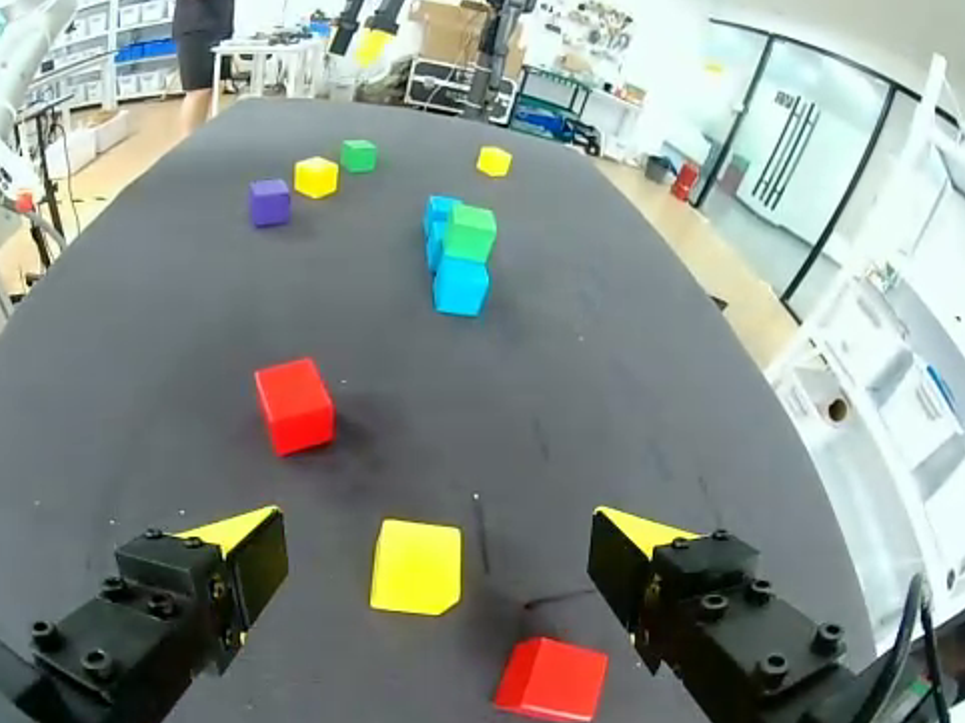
[request] If the items were numbered upward starting from the bottom of the picture, which of the red cube located at [295, 401] or the green cube located at [473, 229] gets the larger number?
[reply] The green cube.
[request] If you slide a card upward over the picture from the bottom, which of the red cube located at [295, 401] or the purple cube located at [269, 195] disappears sooner?
[reply] The red cube.
[request] To bring the camera into contact with one of the green cube located at [473, 229] or the red cube located at [295, 401], which needs more travel?
[reply] The green cube.
[request] Which of the green cube located at [473, 229] or the red cube located at [295, 401] could be slid left, as the camera sees it, without getting any closer to the other?
[reply] The red cube.
[request] Which statement about distance from the camera is true: the red cube located at [295, 401] is nearer or the purple cube located at [269, 195] is nearer?
[reply] The red cube is nearer.
[request] Suppose a light puff of air blows the yellow cube located at [415, 555] slightly toward the camera's left. Do the yellow cube located at [415, 555] and the purple cube located at [269, 195] end up closer together or further apart?
[reply] Closer together.
